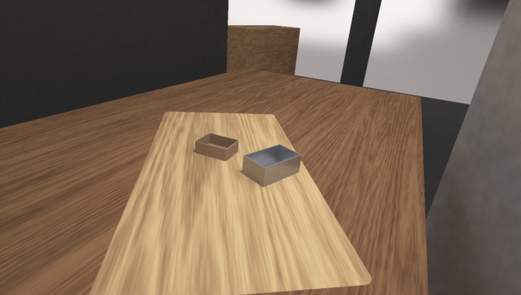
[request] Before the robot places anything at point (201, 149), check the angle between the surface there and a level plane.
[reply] 90 degrees
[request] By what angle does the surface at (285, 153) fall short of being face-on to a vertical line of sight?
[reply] 90 degrees
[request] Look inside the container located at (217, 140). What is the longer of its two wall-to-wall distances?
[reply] 6 centimetres
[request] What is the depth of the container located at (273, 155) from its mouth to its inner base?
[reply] 3 centimetres
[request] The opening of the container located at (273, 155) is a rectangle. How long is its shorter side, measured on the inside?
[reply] 5 centimetres
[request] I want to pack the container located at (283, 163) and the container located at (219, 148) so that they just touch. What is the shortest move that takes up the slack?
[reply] 5 centimetres
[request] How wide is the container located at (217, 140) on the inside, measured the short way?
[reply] 5 centimetres
